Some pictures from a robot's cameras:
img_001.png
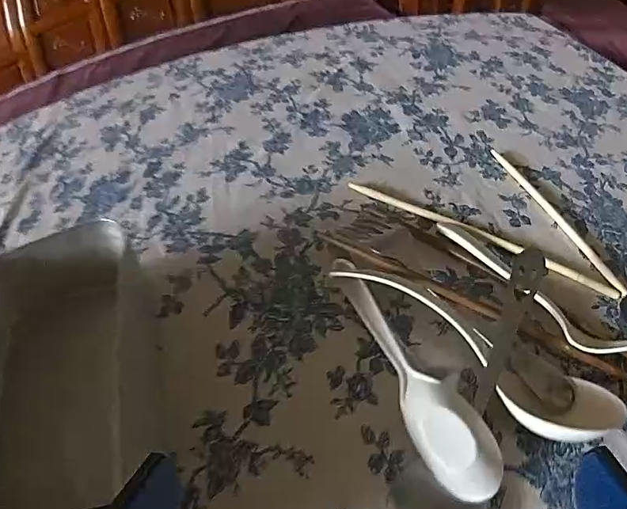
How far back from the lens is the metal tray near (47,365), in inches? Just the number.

10.3

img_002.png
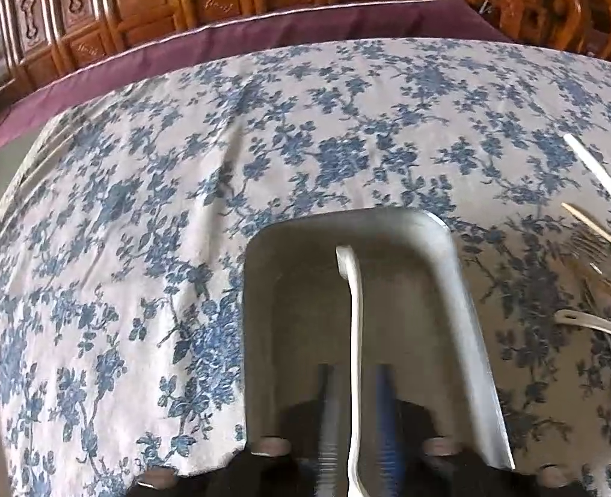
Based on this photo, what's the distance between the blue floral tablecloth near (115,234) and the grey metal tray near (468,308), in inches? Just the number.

12.1

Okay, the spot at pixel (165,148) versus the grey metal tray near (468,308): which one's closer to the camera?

grey metal tray near (468,308)

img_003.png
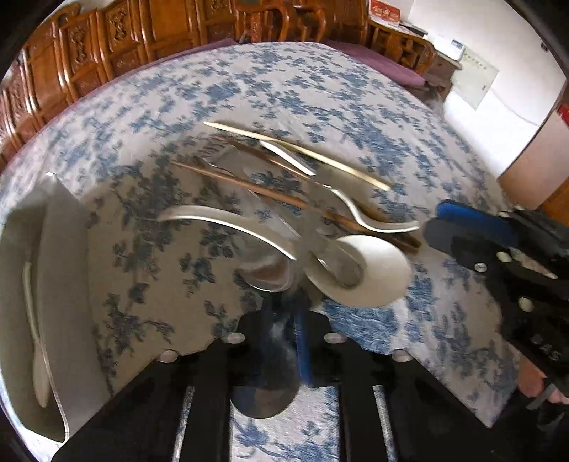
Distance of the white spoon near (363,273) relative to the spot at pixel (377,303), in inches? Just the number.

1.2

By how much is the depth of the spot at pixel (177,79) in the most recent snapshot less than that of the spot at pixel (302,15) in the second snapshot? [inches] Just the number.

24.6

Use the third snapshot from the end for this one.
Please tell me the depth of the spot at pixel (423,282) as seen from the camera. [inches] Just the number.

10.8

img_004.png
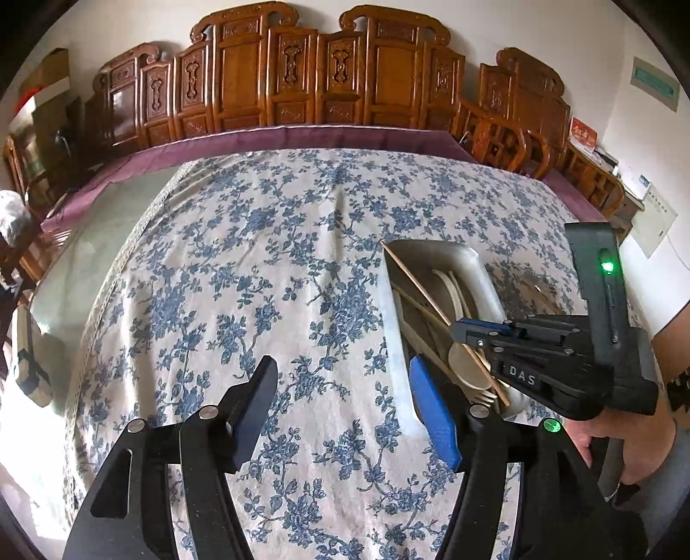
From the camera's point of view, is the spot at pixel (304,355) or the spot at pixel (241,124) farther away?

spot at pixel (241,124)

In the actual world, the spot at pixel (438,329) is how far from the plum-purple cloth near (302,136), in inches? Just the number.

37.1

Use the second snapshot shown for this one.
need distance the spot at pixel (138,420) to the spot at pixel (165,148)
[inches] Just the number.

11.4

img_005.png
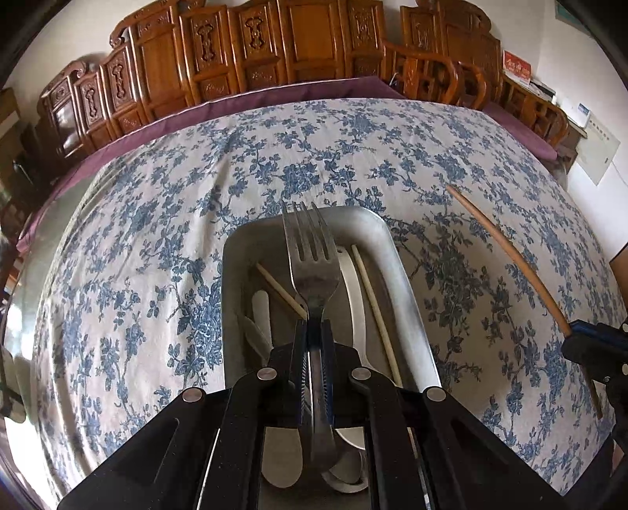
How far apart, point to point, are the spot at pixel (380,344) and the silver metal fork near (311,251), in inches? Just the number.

3.8

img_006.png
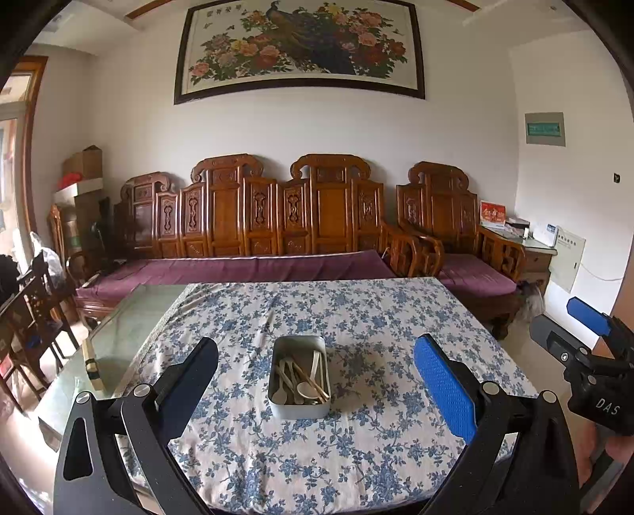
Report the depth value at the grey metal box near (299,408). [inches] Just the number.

15.8

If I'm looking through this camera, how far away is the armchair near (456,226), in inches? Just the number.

62.7

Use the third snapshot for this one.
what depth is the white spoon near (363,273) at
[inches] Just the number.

5.4

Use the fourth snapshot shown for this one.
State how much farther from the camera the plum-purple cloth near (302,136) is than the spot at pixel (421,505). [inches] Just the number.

28.7

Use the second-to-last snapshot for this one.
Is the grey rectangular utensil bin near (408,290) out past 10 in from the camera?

no

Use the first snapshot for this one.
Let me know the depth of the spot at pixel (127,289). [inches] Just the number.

9.3

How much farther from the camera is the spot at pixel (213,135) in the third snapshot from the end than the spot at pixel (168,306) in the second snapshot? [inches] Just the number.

26.7

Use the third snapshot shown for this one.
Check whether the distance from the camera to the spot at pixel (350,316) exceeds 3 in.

yes

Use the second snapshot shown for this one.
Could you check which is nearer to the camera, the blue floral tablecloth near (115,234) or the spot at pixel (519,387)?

spot at pixel (519,387)

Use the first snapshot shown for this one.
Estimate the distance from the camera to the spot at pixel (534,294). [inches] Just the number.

9.5

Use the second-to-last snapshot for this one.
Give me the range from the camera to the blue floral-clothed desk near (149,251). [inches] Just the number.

9.6

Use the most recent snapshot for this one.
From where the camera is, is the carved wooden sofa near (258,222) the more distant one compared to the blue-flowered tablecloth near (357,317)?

yes

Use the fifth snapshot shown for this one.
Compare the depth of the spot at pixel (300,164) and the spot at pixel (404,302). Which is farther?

spot at pixel (300,164)

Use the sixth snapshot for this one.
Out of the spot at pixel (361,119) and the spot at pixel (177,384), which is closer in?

spot at pixel (177,384)

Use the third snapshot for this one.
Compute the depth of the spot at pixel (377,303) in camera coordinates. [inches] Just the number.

4.3

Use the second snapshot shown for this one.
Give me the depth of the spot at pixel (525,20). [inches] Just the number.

26.3

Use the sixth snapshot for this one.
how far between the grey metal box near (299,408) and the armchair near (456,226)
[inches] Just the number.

67.2

